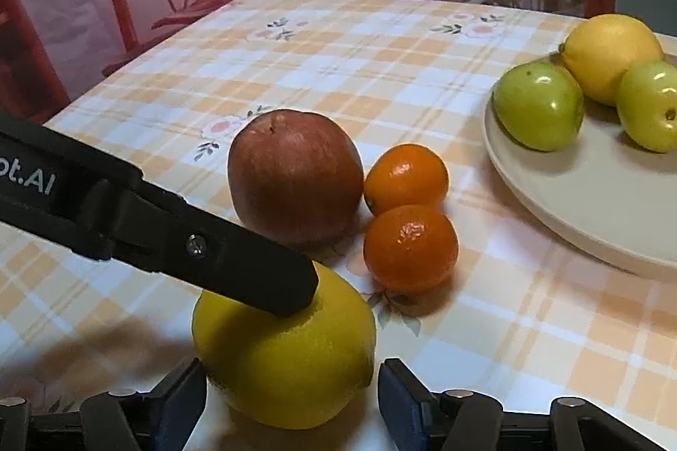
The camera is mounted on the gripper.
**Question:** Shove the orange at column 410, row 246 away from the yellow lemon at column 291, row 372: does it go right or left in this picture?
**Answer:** right

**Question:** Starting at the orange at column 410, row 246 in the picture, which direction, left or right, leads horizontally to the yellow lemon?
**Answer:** left

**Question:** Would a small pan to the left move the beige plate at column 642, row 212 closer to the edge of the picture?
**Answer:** yes

